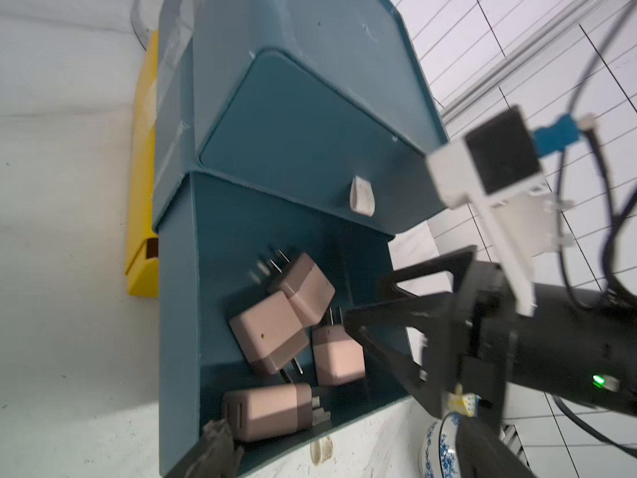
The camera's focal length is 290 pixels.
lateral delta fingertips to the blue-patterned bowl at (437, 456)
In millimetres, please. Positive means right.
+25
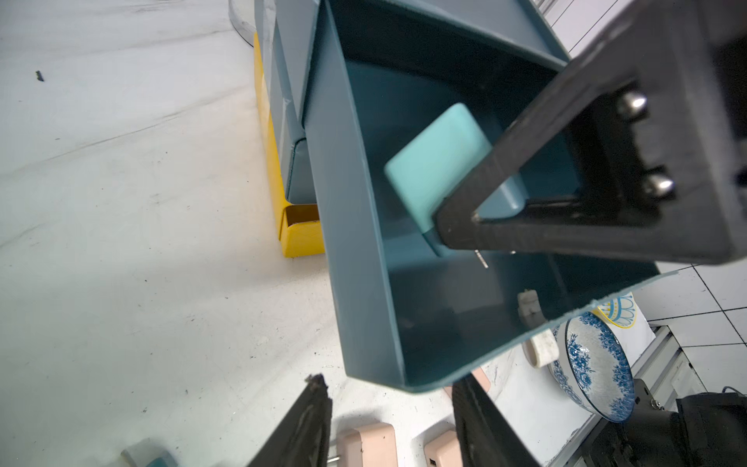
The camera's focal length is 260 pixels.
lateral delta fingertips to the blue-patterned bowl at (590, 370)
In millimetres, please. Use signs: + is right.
+294
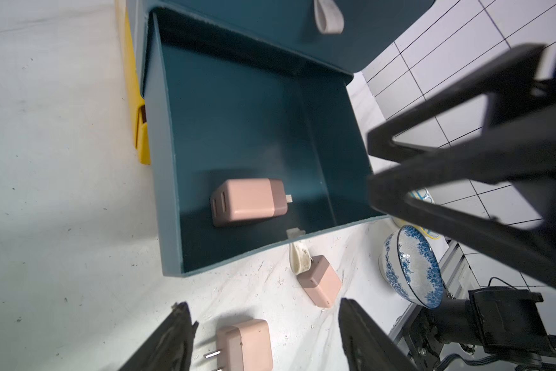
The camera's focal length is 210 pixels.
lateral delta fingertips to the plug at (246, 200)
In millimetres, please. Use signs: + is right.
-8
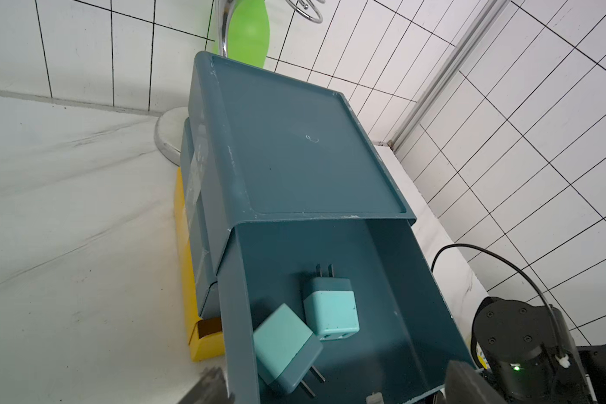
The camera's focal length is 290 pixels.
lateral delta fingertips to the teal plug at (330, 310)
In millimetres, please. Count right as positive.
+2
